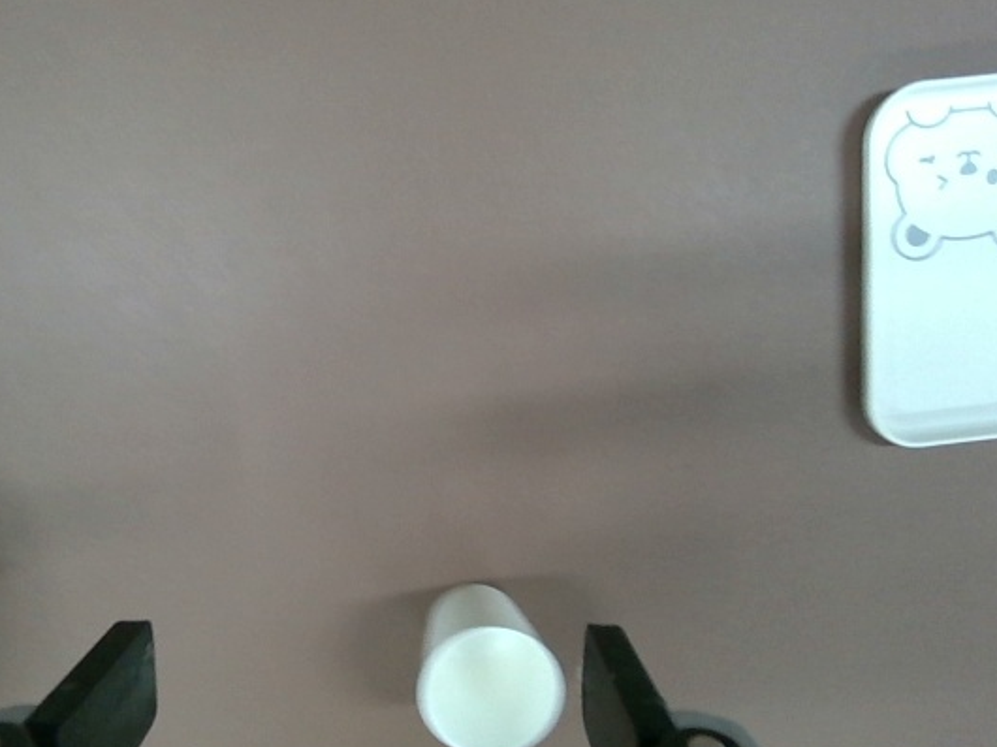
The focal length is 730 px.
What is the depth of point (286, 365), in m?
0.452
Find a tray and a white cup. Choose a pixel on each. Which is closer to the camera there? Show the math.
Tray: pixel (937, 145), depth ≈ 43.9 cm
White cup: pixel (490, 682), depth ≈ 39.9 cm
Depths: 39.9 < 43.9
Closer to the camera: white cup
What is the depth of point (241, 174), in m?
0.433
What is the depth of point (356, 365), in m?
0.453
